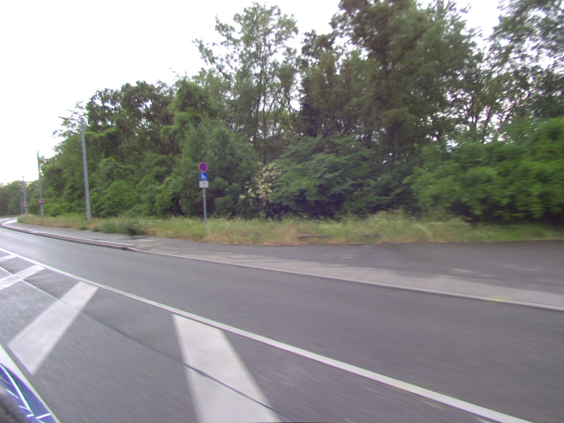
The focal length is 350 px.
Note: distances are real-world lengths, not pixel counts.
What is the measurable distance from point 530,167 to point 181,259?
13311 mm

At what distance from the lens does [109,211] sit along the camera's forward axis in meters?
32.3

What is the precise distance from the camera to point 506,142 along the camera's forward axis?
549 inches

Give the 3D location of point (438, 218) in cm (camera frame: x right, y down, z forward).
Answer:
(674, 29, 1491)

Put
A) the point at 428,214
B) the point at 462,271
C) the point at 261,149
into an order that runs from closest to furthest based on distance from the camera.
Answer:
the point at 462,271 < the point at 428,214 < the point at 261,149

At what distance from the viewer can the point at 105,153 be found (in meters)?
44.9

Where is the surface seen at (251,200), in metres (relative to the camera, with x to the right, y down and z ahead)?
(-1.86, -0.66, 21.46)

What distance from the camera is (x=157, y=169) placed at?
33001 mm

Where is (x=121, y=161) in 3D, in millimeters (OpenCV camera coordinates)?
(-22222, -6778, 49400)

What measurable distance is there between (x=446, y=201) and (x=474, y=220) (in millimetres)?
1513

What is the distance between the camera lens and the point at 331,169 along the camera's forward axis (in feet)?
66.8

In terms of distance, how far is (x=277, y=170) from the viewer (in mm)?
22800

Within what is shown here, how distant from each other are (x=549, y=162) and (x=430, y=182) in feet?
13.9

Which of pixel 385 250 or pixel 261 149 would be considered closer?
pixel 385 250

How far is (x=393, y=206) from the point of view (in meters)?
18.6

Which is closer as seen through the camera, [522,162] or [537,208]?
[537,208]

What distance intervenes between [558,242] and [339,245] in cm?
720

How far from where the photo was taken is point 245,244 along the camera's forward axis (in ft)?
48.0

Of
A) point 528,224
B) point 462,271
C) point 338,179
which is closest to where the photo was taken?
point 462,271

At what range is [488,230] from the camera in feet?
45.5

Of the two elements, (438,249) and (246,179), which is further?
(246,179)

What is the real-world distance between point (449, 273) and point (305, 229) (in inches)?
319

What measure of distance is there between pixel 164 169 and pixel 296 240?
23.1m
